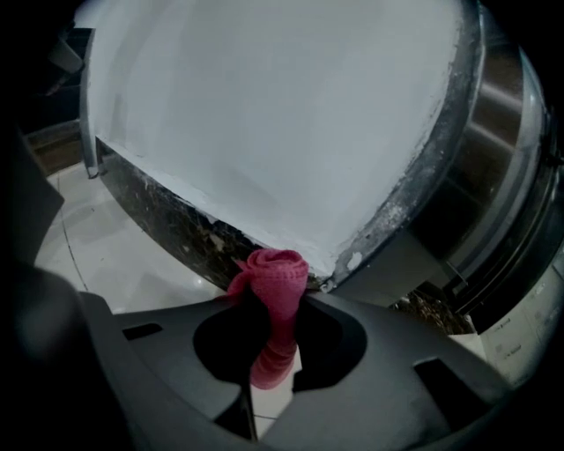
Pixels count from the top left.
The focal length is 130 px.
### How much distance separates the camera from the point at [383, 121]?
65 mm.

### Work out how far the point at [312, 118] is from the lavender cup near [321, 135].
No lavender cup in view.

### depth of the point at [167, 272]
219 mm.

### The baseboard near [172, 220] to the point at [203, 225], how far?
62 mm.

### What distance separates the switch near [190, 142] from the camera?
Not in this picture.

